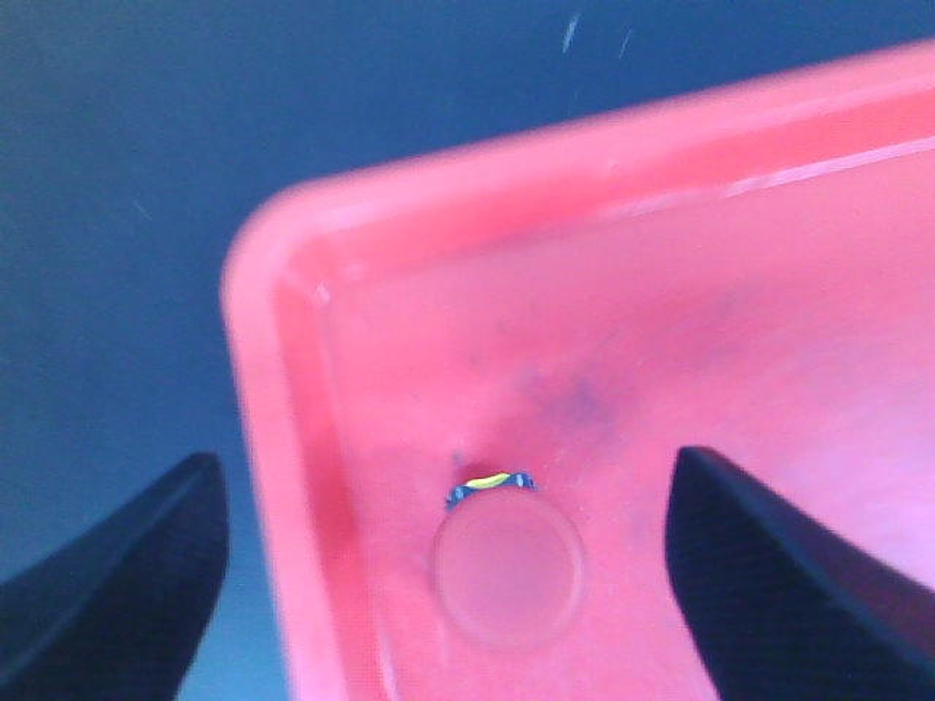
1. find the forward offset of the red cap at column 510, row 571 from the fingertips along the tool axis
44 mm
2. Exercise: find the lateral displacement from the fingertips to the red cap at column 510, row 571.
15 mm right
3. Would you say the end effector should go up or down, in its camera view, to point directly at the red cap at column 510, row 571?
down
